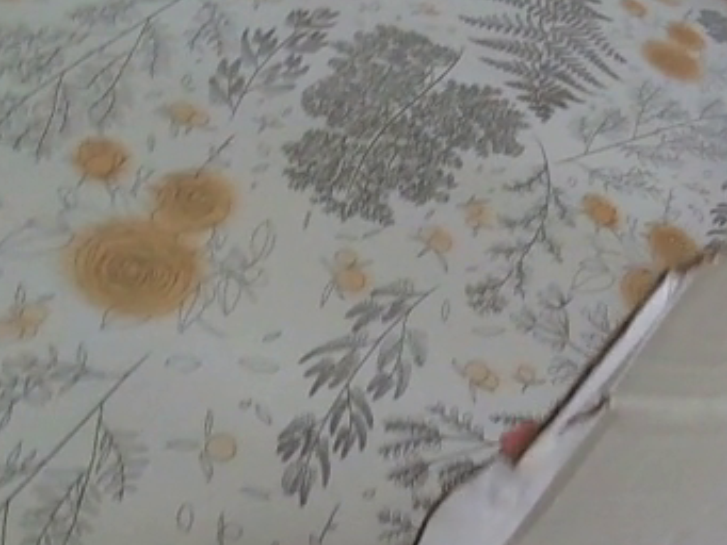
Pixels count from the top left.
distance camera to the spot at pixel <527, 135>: 16 inches
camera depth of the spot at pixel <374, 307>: 12 inches
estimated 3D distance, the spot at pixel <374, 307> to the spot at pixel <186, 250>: 3 inches
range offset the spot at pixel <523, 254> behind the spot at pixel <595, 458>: 10 inches
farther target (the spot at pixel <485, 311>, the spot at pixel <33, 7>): The spot at pixel <33, 7>
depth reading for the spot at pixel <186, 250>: 12 inches
